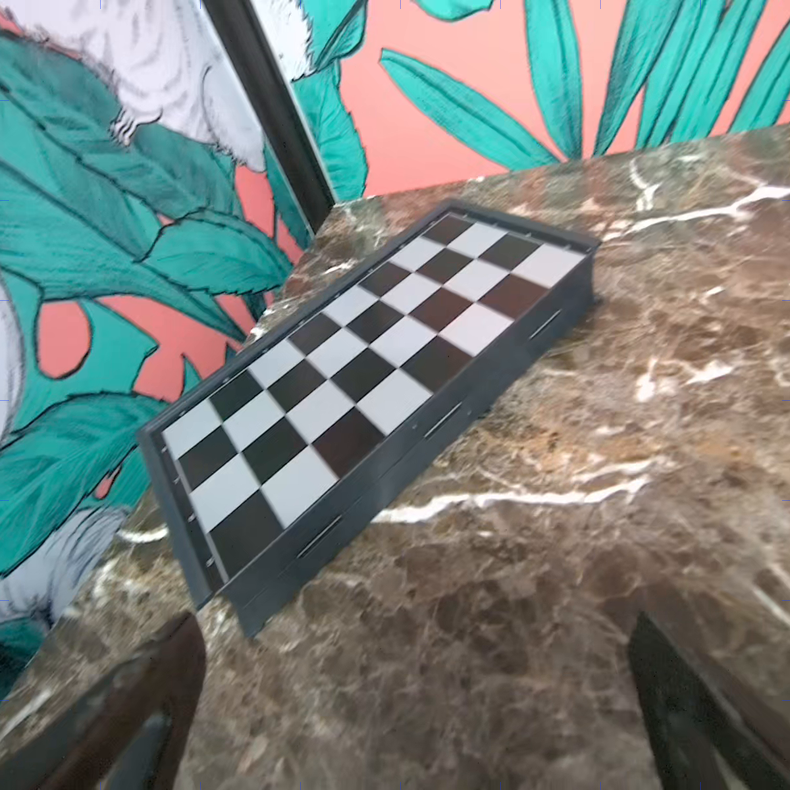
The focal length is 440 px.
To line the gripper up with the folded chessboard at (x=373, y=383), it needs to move 21 mm to the left.
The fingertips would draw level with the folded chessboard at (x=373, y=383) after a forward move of 137 mm.
